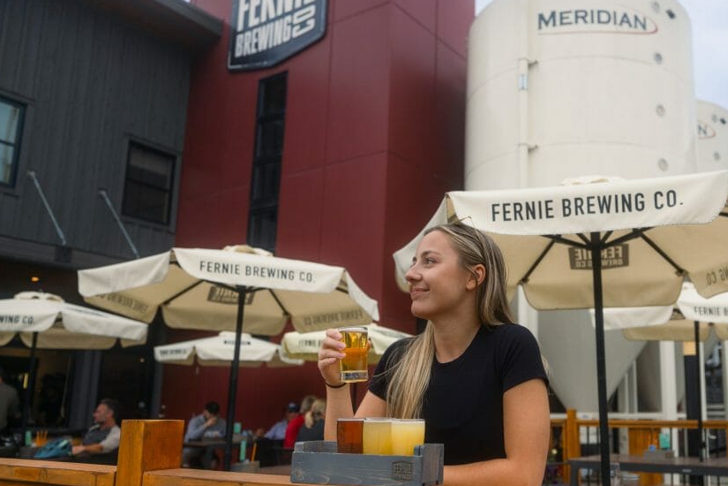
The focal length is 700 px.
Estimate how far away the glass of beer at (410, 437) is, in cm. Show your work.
Edges: (408, 419), (408, 455)
Actual size ~ 8.4 cm
Apparent size = 455 - 419 = 36 px
Depth = focal length * actual size / apparent size = 700 * 8.4 / 36 = 163.3 cm
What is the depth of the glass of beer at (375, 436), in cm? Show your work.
Edges: (377, 418), (377, 454)
Actual size ~ 8.4 cm
Apparent size = 454 - 418 = 36 px
Depth = focal length * actual size / apparent size = 700 * 8.4 / 36 = 163.3 cm
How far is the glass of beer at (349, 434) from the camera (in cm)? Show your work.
Edges: (349, 419), (349, 453)
Actual size ~ 8.2 cm
Apparent size = 453 - 419 = 34 px
Depth = focal length * actual size / apparent size = 700 * 8.2 / 34 = 168.8 cm
